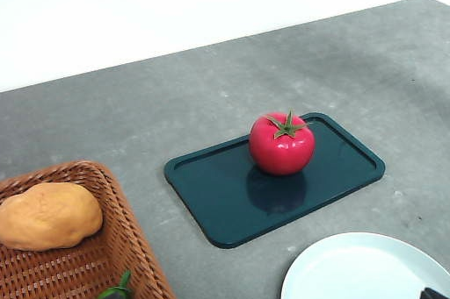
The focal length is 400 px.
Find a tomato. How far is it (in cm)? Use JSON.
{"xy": [282, 144], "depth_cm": 48.1}
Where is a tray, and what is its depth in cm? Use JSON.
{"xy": [215, 196], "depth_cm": 48.9}
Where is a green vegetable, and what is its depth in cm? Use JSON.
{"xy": [125, 280], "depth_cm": 36.0}
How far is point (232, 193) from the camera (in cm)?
49.6
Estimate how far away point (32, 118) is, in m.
0.575
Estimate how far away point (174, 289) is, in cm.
40.0
